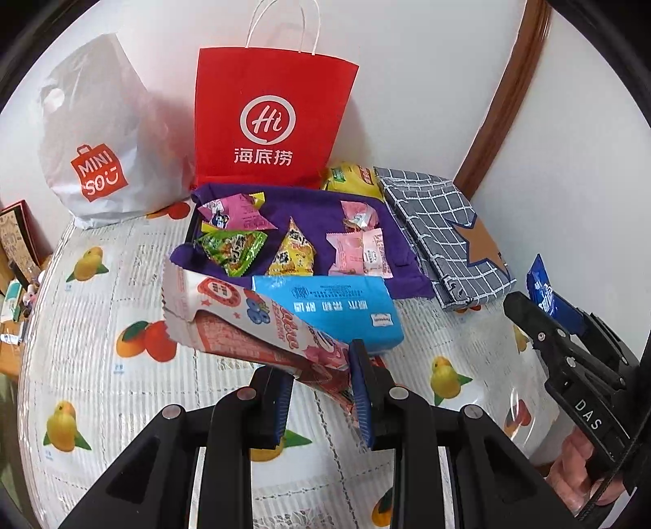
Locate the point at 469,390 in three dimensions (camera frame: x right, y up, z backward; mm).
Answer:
(210, -153, -285)

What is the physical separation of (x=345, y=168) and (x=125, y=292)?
1.492 feet

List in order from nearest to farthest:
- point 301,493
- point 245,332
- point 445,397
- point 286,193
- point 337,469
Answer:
point 245,332, point 301,493, point 337,469, point 445,397, point 286,193

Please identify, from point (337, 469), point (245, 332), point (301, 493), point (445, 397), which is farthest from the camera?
point (445, 397)

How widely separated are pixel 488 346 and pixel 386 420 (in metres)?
0.39

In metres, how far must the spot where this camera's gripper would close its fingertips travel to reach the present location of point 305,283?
0.13

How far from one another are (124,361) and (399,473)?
0.953ft

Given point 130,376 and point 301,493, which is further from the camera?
point 130,376

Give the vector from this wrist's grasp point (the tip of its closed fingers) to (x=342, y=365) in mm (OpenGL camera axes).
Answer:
(9, 1, 31)

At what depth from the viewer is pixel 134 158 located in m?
0.24

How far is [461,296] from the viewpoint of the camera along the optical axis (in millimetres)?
347

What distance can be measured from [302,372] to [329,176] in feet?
1.42

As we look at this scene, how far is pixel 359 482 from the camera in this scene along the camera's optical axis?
0.632ft

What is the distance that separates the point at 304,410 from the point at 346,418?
45mm

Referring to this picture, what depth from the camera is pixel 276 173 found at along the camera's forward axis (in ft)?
1.29

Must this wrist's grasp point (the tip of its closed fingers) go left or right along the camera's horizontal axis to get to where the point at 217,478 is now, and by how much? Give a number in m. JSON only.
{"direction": "left", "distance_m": 0.024}

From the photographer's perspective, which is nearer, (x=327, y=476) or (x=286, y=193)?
(x=327, y=476)

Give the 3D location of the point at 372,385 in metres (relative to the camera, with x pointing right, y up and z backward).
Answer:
(0.017, -0.035, -0.079)

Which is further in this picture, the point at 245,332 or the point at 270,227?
the point at 270,227

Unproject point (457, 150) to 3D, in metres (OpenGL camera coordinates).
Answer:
(0.383, 0.373, -0.557)

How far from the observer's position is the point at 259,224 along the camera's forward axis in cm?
32.2

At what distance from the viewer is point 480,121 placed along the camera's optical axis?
1.574 ft

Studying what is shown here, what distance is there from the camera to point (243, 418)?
6.5 cm

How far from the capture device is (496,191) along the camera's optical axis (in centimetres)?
54.1

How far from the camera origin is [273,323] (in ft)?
0.28

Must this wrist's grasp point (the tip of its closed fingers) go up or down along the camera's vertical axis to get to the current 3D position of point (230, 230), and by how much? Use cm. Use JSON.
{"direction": "up", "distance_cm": 9.8}

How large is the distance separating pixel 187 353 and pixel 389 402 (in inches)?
9.47
